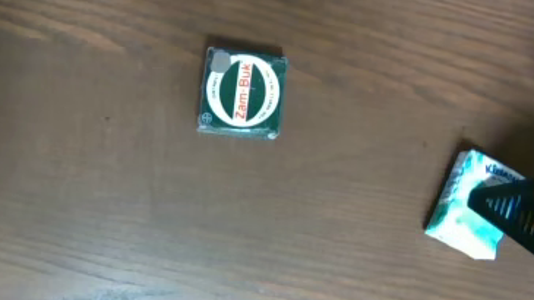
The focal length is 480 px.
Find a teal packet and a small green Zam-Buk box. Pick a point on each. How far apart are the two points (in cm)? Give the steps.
Teal packet: at (457, 226), depth: about 37.3 cm
Small green Zam-Buk box: at (246, 75), depth: about 36.3 cm
Gap in the image plane: about 20.3 cm
Depth gap = 37.3 - 36.3 = 1.0 cm
Total distance = sqrt(gap in the image plane^2 + depth gap^2) = sqrt(20.3^2 + 1.0^2) = 20.3 cm
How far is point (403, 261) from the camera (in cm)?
39.0
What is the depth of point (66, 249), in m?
0.36
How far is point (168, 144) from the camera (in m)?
0.38
